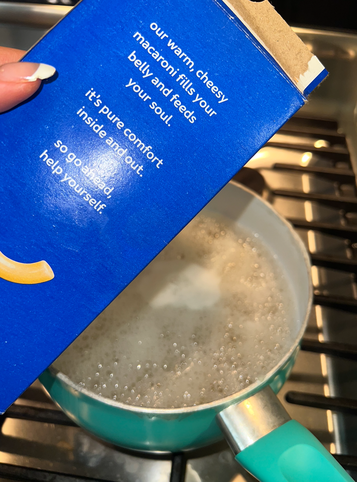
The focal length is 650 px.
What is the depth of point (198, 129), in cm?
33.9
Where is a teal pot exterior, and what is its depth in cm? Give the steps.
Position in the image: (199, 415)
Endpoints: (116, 444), (295, 234)
Size in the image = √((295 − 116)² + (444 − 234)²) = 276 px
Real size ≈ 16.5 cm
Distance from the camera = focal length × real size ÷ size in the image = 650 × 16.5 ÷ 276 = 38.9 cm
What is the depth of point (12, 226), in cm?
34.2
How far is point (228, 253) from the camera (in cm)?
51.4
